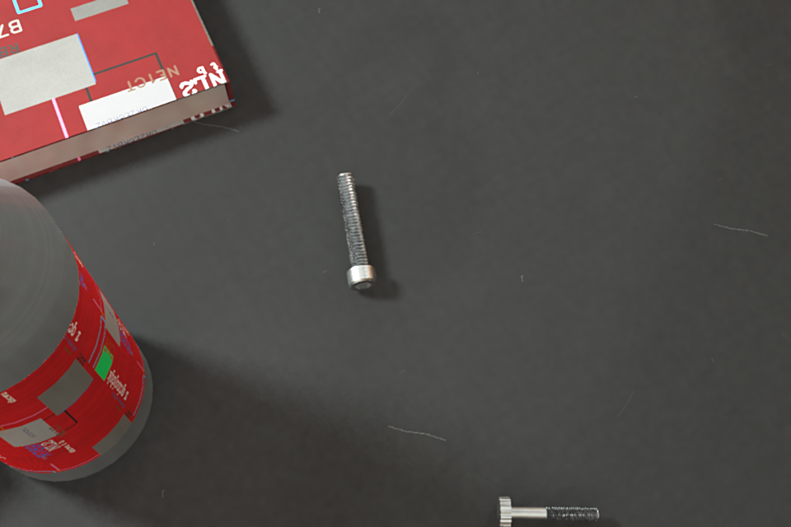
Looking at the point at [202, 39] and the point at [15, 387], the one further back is the point at [202, 39].
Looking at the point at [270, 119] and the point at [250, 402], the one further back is the point at [270, 119].
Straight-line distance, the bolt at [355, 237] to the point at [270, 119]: 0.08 meters.
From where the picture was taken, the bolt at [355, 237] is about 0.41 meters away.
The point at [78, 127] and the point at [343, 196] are 0.12 meters apart.
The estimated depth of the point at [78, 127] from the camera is 0.42 meters.
